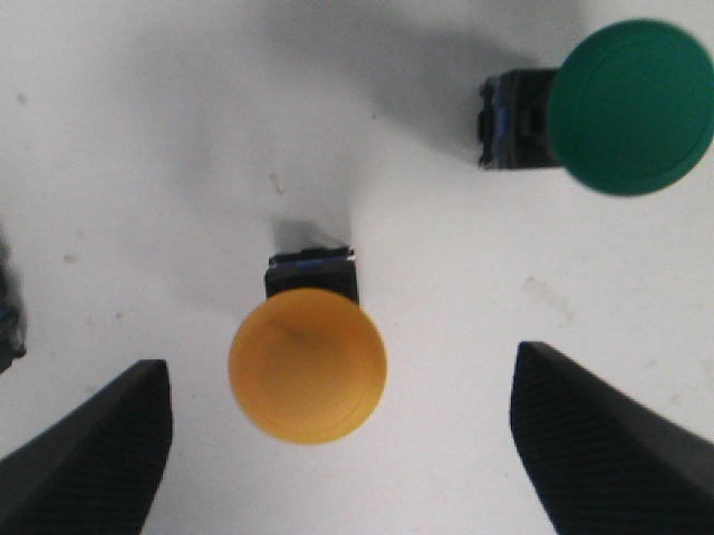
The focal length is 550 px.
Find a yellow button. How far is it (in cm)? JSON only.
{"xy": [308, 359], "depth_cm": 13.0}
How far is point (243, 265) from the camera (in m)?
0.203
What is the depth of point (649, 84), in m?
0.129
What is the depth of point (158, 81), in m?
0.197
